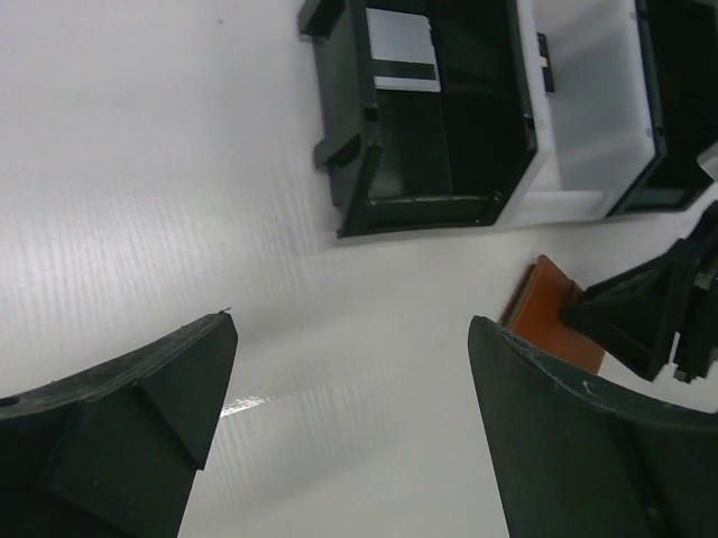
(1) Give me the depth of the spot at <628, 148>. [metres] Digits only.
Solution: 0.330
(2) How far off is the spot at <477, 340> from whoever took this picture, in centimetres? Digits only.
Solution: 13.4
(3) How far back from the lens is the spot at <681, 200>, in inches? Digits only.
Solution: 15.8
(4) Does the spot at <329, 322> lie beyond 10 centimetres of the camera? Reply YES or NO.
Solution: YES
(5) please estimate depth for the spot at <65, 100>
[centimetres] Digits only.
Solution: 23.3
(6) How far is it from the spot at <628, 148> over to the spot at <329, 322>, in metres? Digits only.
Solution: 0.259
